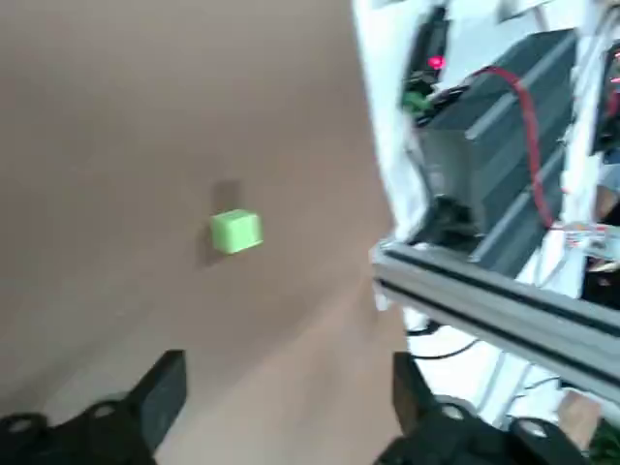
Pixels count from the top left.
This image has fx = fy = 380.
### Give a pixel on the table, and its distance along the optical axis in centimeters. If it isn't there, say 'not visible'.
(115, 116), 19.0 cm

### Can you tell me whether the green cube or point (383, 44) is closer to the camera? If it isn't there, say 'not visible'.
The green cube.

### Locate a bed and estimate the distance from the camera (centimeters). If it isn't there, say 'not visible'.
not visible

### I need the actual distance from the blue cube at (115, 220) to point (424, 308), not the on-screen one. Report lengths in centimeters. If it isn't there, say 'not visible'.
not visible

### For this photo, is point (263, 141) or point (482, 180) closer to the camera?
Point (263, 141).

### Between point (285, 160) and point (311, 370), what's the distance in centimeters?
~18.3 cm.

